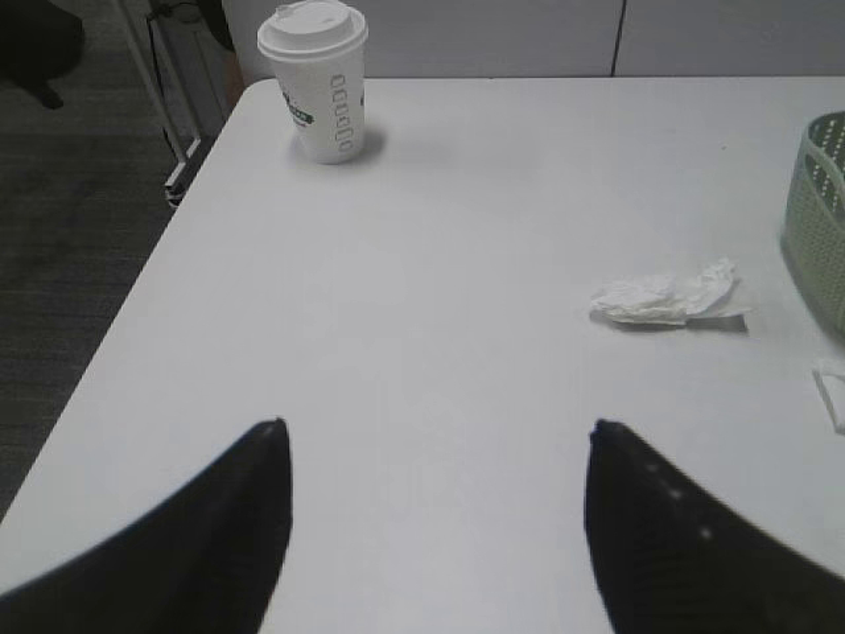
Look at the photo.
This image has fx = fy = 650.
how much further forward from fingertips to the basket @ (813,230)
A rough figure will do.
The basket @ (813,230) is 12 inches ahead.
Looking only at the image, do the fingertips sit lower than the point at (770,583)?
No.
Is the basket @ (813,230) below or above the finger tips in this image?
The basket @ (813,230) appears above the finger tips in the image.
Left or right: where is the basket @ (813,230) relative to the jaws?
Right, that's it.
